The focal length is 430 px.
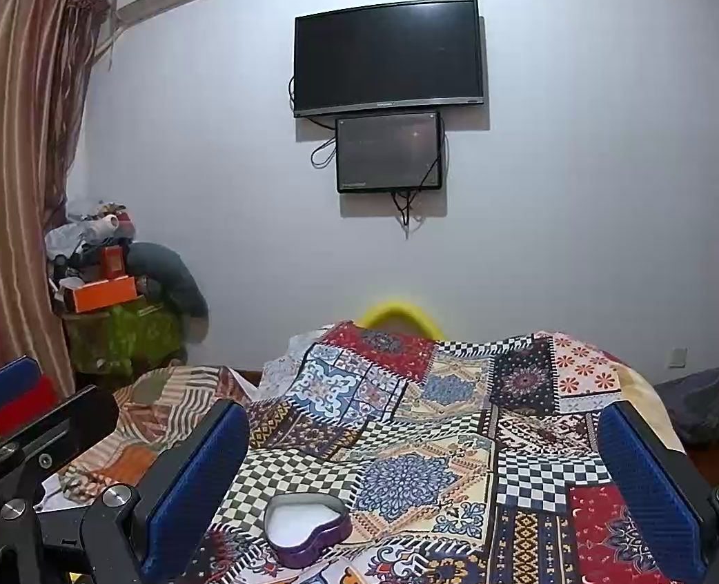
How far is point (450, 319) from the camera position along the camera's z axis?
1.660 m

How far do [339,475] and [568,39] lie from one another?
1.650 meters

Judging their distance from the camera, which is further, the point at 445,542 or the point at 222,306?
the point at 222,306

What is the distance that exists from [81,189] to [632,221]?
2.695 m

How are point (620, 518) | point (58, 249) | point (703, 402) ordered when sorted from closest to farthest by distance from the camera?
point (620, 518), point (703, 402), point (58, 249)

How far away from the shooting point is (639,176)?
1.333 m

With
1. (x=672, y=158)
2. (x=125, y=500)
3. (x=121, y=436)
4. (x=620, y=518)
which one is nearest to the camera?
(x=125, y=500)

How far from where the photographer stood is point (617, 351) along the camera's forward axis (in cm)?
150.9

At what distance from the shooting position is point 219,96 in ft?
5.562

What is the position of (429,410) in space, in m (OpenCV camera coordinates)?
(0.130, 0.226, 0.783)

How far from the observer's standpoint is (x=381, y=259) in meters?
1.674

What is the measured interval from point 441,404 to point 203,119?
1.617m

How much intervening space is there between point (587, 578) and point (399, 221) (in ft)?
4.732

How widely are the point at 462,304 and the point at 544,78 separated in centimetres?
94.8

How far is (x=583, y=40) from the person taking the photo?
1.271 metres

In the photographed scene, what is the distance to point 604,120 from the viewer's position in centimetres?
132.6

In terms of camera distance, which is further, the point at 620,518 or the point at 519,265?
the point at 519,265

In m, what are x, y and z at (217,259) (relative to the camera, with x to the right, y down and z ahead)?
(-0.645, -0.142, 1.856)

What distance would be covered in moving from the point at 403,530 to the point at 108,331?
157.0 cm

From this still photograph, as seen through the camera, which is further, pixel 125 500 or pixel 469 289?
pixel 469 289

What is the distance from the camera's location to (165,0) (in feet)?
5.302

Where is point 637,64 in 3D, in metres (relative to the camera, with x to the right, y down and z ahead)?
(1.057, -0.905, 1.230)

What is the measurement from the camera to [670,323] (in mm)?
1421
